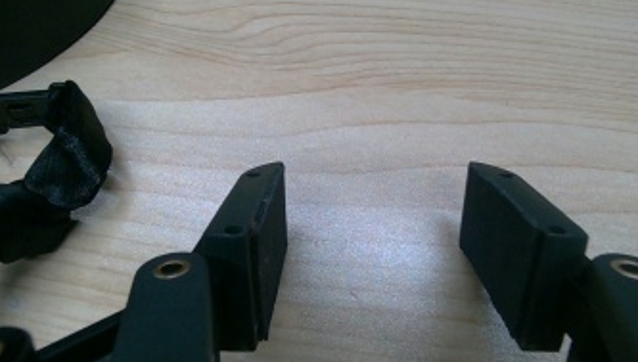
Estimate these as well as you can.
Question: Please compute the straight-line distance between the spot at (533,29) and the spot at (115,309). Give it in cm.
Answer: around 15.9cm

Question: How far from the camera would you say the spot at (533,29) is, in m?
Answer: around 0.146m

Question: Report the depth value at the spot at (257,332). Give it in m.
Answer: around 0.072m

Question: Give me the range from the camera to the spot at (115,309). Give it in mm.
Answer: around 104mm

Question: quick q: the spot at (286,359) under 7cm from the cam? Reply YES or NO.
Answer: NO

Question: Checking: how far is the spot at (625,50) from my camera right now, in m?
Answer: around 0.139m

